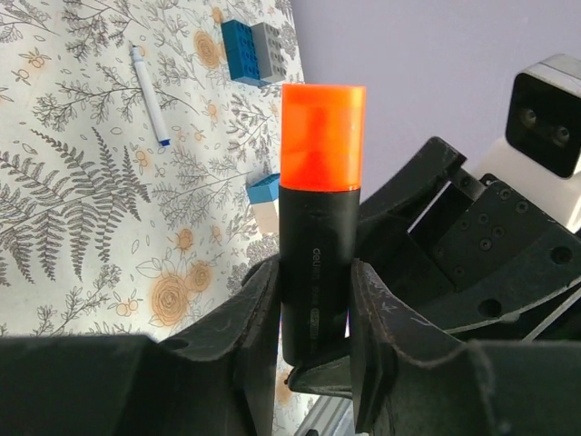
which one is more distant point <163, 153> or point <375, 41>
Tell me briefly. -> That would be point <375, 41>.
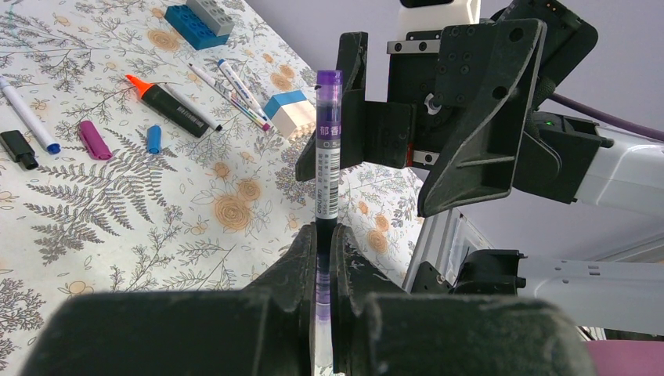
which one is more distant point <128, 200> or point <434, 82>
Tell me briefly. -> That would be point <128, 200>.
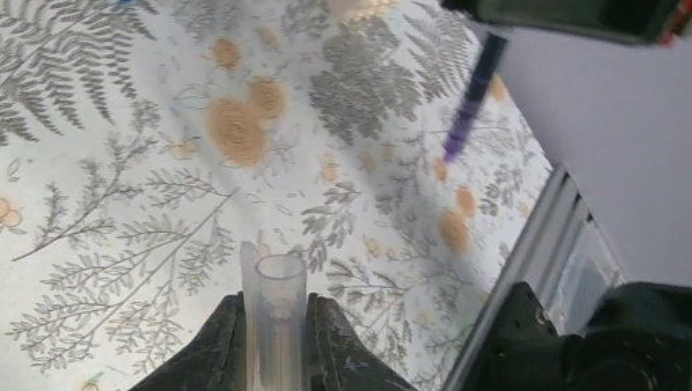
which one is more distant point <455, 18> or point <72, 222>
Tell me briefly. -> That would be point <455, 18>.
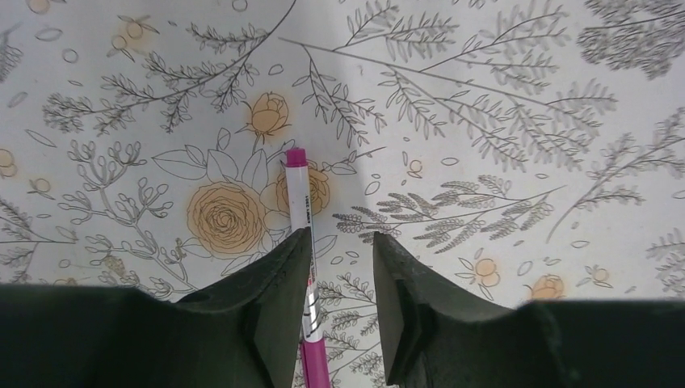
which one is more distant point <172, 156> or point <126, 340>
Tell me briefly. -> That would be point <172, 156>.
